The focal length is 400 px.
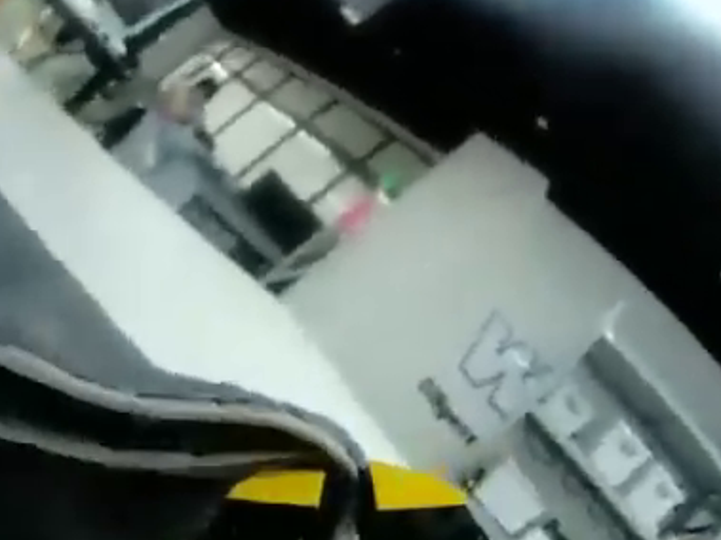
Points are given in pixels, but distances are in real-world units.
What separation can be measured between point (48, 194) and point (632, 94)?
8.588 feet

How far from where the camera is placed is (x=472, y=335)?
2690 millimetres

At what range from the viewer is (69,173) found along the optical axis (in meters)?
0.36

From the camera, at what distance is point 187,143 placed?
87.67 inches

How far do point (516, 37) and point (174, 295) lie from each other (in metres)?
2.76

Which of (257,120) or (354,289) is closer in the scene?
(354,289)

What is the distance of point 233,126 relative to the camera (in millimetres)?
4716

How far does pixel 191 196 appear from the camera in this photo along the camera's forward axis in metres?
2.10

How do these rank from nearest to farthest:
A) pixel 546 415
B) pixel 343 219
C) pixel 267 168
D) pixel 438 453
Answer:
1. pixel 546 415
2. pixel 438 453
3. pixel 343 219
4. pixel 267 168

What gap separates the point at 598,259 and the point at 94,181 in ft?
10.10

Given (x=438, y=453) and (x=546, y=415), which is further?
(x=438, y=453)

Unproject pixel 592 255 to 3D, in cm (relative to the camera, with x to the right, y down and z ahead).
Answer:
(174.3, -11.3, 267.4)

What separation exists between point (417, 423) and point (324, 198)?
95.80 inches

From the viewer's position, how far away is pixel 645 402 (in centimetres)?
184.3

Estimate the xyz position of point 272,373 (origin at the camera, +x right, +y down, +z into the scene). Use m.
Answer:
(-0.121, 0.145, 0.542)

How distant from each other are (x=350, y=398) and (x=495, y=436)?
1.26 metres

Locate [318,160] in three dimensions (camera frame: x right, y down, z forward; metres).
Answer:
(-0.444, -1.187, 4.250)

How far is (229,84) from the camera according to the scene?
5.03m

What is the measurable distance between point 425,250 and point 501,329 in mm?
799

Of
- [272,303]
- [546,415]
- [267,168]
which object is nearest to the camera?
[272,303]

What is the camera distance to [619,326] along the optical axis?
244.3cm

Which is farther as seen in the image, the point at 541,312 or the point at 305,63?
the point at 305,63

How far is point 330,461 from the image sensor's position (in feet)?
0.32
